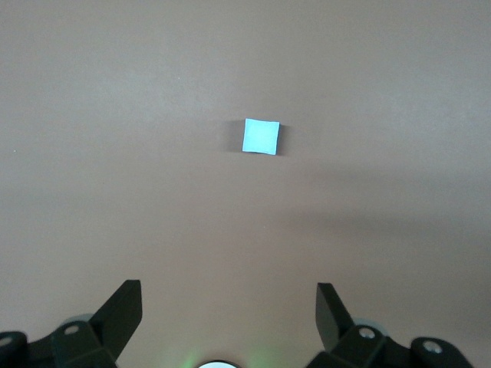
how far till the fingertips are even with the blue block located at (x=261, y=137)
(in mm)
386 mm.
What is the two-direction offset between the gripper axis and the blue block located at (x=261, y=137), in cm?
You'd move 3.4 cm to the right and 11.9 cm up.
